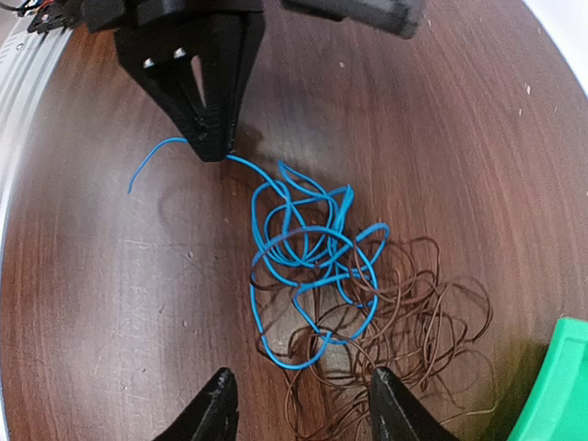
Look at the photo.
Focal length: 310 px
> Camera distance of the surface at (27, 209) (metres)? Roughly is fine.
0.18 m
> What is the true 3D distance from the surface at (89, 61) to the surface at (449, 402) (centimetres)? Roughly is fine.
42 cm
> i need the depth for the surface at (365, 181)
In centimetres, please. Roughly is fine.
21 cm
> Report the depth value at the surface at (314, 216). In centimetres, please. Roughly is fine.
20 cm
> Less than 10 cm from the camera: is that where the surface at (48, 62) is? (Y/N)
N
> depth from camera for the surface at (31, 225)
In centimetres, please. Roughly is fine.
18 cm
